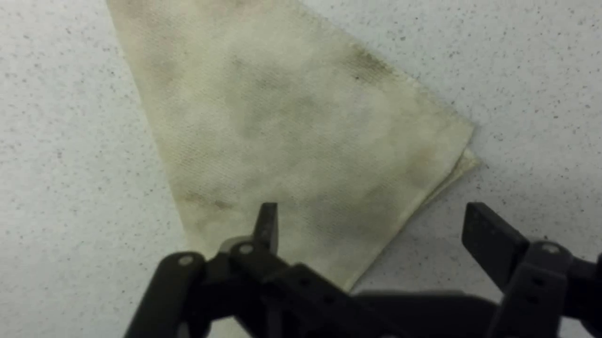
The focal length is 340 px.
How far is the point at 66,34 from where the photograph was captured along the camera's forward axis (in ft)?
0.675

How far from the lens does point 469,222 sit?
0.155 m

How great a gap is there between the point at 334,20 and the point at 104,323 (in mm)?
283

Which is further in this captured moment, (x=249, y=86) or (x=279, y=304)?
(x=249, y=86)

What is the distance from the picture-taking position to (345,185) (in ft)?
0.761

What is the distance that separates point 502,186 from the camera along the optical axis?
0.755 ft

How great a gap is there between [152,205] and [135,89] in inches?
3.17

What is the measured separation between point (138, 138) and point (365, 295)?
185 millimetres

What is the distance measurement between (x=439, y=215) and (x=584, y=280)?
128mm

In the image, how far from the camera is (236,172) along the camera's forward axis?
23.2 centimetres

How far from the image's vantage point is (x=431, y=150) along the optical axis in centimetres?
22.4

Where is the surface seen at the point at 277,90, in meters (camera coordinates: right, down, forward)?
(-0.015, -0.049, 0.214)

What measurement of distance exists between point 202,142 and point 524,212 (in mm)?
221

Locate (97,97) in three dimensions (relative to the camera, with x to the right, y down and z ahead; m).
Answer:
(-0.129, -0.046, 0.218)

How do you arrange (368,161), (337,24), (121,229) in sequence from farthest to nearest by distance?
(121,229) > (368,161) > (337,24)

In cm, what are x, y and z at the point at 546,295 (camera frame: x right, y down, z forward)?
(6.1, 3.1, 8.6)

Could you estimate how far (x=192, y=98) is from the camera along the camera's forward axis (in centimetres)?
21.7

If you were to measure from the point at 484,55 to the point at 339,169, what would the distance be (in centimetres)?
11.0

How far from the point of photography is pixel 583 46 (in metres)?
0.203

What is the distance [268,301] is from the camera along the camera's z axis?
9.6cm

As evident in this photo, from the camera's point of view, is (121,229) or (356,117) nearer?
(356,117)

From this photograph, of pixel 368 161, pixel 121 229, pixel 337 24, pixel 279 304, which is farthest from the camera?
pixel 121 229

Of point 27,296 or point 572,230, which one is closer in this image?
point 572,230
